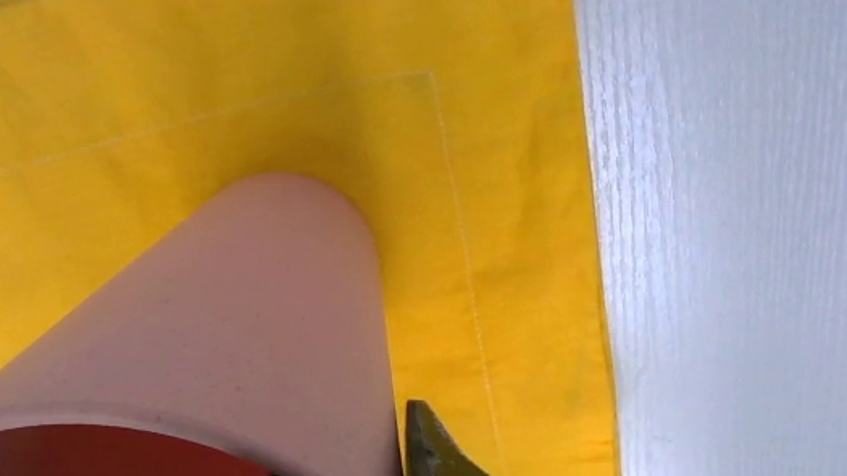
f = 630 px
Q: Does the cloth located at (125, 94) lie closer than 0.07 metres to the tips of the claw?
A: No
